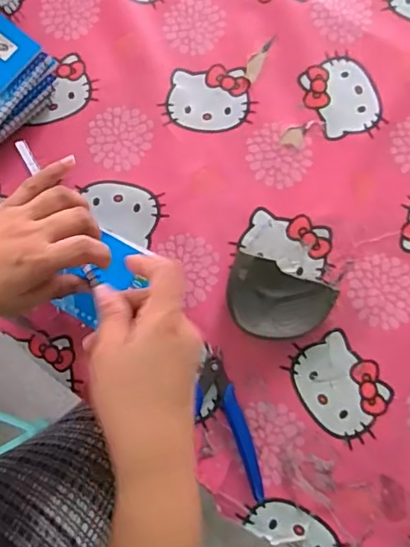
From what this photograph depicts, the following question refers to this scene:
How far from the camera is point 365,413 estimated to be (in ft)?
1.704

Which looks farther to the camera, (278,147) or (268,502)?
(278,147)

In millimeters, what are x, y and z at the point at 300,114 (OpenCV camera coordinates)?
(88, -158, 565)

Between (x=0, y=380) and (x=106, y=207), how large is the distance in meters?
0.765

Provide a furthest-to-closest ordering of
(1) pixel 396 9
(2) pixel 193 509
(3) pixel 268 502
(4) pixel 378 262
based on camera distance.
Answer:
(1) pixel 396 9, (4) pixel 378 262, (3) pixel 268 502, (2) pixel 193 509

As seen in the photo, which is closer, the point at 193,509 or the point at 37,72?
the point at 193,509

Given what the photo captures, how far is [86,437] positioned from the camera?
53.9 centimetres

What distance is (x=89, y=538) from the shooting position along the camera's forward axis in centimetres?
48.0

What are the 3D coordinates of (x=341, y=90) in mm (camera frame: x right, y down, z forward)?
(128, -183, 576)

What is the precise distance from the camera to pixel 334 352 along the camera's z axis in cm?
52.4

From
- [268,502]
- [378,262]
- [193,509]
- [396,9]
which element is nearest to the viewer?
[193,509]

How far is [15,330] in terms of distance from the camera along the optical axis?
1.563 feet

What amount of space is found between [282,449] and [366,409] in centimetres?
8.0

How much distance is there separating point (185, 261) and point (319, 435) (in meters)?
0.186

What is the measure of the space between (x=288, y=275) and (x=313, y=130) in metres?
0.151

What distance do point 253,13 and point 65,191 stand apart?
313 mm

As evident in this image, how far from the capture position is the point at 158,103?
54.3 cm

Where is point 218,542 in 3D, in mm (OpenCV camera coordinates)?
(12, 532, 1169)

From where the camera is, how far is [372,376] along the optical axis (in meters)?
0.527

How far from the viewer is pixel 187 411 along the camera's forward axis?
32.9 centimetres

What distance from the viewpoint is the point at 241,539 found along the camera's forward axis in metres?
1.172

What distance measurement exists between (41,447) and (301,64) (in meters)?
0.465
